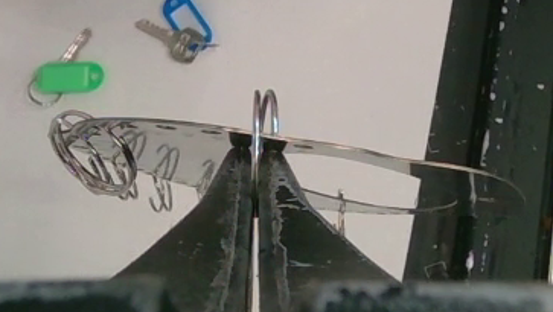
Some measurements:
Question: Which has the lower depth value, the surface at (128, 23) or the surface at (300, 227)? Answer in a sentence.
Answer: Between the surface at (300, 227) and the surface at (128, 23), the nearer to the camera turns out to be the surface at (300, 227).

Question: Figure out the depth difference between the surface at (425, 26) and the closer surface at (354, 277)
Use cm. Answer in a sentence.
Answer: In this image, the surface at (425, 26) is behind the surface at (354, 277) by roughly 37.7 centimetres.

Question: At what distance from the camera does the surface at (151, 61) appear? Use cm. Answer in a sentence.
Answer: The camera sees the surface at (151, 61) at a depth of 45.6 centimetres.

Question: Looking at this photo, what's the depth of the surface at (3, 264)? Use cm. Answer in a sentence.
Answer: Along the camera's viewing axis, the surface at (3, 264) is 41.9 centimetres out.

Question: i need the depth for the surface at (38, 242)
Use cm. Answer in a sentence.
Answer: The distance between the lens and the surface at (38, 242) is 42.3 centimetres.

Question: How far do you reckon the surface at (300, 227) is from the surface at (3, 264)? Use cm. Answer in a sentence.
Answer: Measured in 3D, the distance from the surface at (300, 227) to the surface at (3, 264) is 37.0 centimetres.

Question: What is the distance between the surface at (151, 61) and the surface at (128, 23), measured point to point? Use cm. Answer in a sentence.
Answer: The estimated distance from the surface at (128, 23) to the surface at (151, 61) is 3.6 centimetres.

